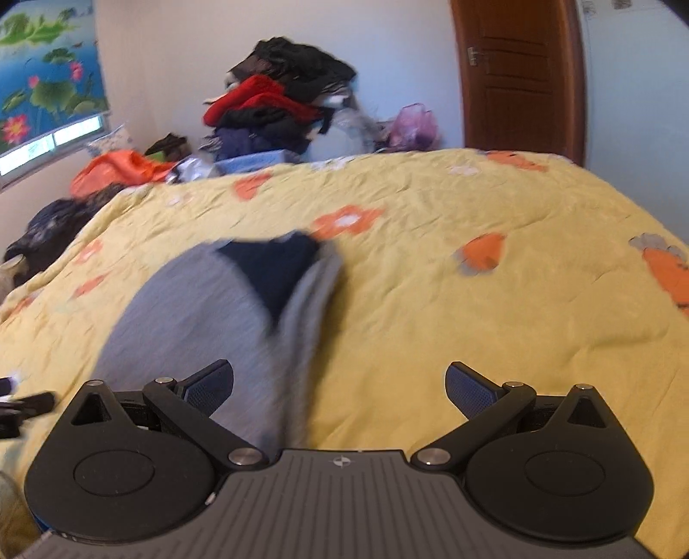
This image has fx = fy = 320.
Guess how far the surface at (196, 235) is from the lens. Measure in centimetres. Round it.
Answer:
approx. 50 cm
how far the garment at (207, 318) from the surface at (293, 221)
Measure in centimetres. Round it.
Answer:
approx. 27 cm
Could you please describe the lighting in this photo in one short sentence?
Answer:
The room is evenly lit with soft, fairly bright light.
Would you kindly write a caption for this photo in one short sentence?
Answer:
A robotic gripper faces a piece of grey and navy fabric lying on a patterned bed cover.
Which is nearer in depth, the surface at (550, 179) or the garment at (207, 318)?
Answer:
the garment at (207, 318)
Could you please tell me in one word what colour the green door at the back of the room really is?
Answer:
Brown.
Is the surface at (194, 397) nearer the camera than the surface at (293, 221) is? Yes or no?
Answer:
yes
